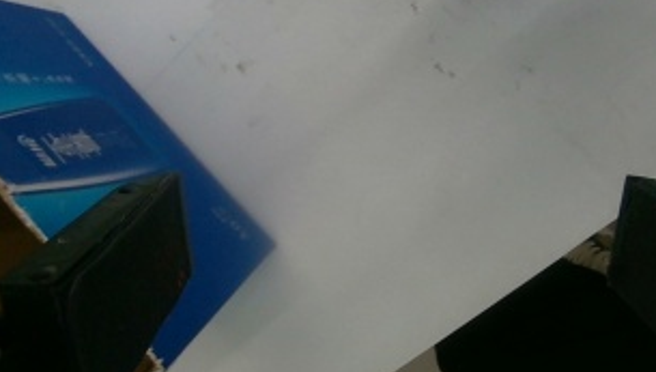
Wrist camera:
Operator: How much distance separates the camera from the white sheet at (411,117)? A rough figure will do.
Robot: 331 millimeters
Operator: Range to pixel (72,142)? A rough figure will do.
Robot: 271 millimeters
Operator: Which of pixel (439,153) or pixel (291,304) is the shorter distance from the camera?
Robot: pixel (439,153)
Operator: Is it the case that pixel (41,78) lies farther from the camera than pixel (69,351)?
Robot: yes
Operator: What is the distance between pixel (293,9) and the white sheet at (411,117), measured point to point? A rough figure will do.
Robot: 115 millimeters
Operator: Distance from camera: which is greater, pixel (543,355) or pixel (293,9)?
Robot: pixel (543,355)
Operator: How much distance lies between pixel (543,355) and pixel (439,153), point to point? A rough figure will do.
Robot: 229 millimeters
